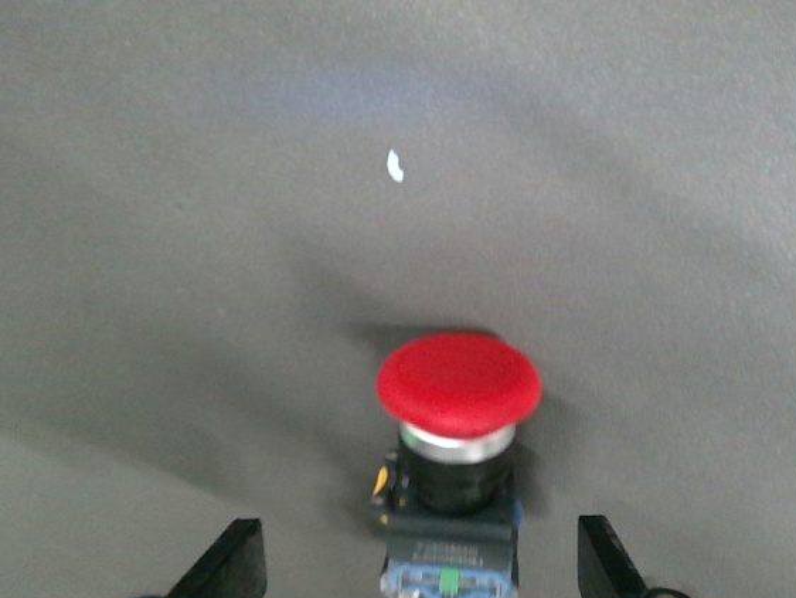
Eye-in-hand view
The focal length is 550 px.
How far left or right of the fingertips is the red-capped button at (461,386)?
right: 1.1 centimetres
